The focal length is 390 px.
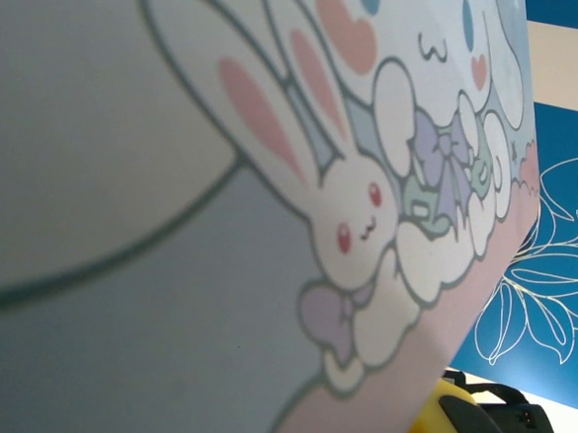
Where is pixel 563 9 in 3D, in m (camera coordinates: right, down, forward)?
(0.397, -0.300, 0.549)

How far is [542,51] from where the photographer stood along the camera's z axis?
1.829ft

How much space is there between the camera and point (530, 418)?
0.222 metres

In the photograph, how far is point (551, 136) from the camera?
22.03 inches

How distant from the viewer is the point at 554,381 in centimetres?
57.2

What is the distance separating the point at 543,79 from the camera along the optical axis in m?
0.558

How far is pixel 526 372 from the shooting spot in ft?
1.900

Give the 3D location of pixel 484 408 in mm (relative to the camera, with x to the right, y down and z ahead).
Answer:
(120, 118, 236)

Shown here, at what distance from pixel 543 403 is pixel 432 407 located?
677 mm

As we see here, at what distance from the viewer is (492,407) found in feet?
0.766

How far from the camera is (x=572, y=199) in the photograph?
21.93 inches

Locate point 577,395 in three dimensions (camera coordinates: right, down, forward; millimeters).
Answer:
(425, 263, 567)

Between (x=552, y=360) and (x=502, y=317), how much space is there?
94 mm

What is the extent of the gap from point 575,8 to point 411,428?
0.710 metres

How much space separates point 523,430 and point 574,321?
450 millimetres

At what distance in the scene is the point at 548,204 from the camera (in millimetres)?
563
